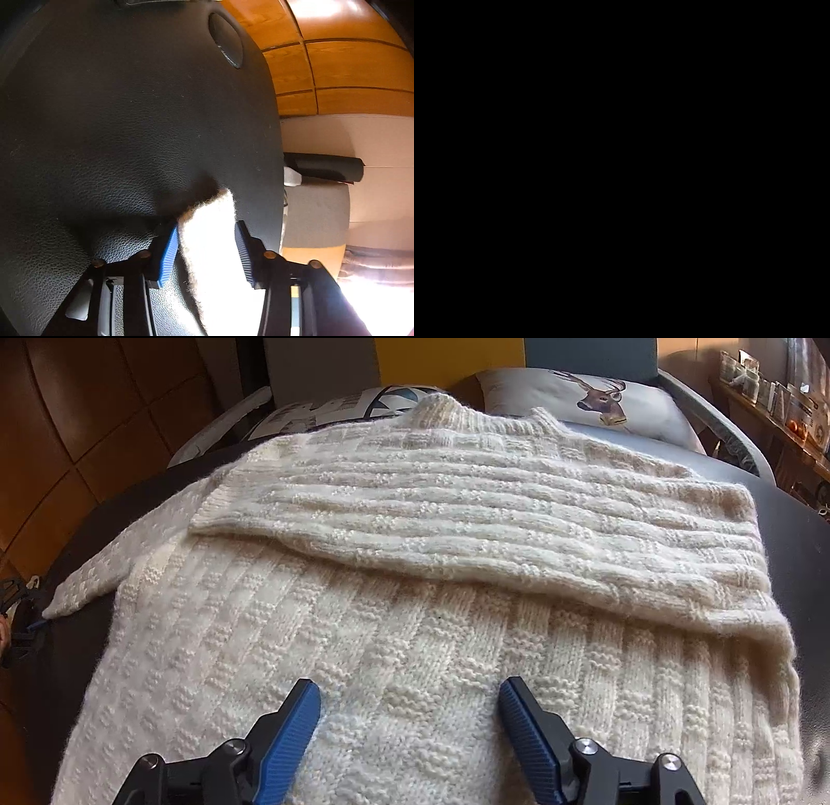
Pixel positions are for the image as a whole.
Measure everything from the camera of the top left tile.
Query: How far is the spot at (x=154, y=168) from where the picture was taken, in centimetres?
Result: 11.2 centimetres
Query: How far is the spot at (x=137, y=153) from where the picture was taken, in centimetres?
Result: 10.0 centimetres
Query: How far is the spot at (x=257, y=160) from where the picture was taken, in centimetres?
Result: 25.5 centimetres
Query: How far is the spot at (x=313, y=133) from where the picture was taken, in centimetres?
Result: 95.8 centimetres
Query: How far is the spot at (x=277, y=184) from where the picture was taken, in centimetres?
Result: 34.5 centimetres
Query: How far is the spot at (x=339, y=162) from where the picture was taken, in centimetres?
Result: 72.2 centimetres
